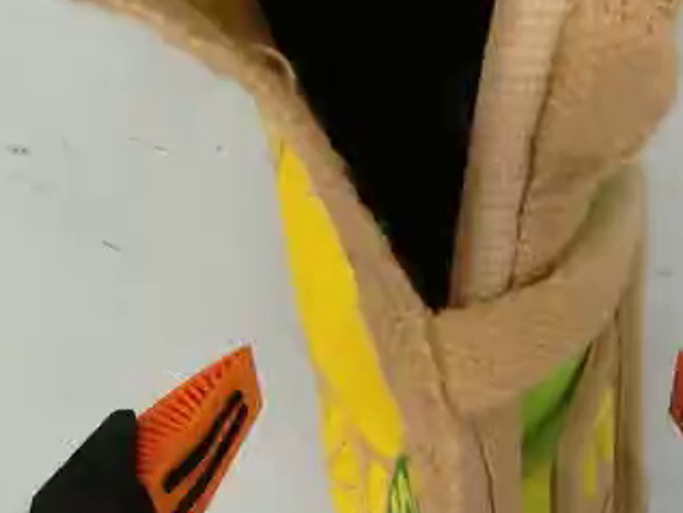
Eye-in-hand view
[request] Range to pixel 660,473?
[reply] 36.8 centimetres
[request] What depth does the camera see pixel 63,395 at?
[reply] 46.3 centimetres
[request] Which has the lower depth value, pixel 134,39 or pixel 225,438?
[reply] pixel 225,438
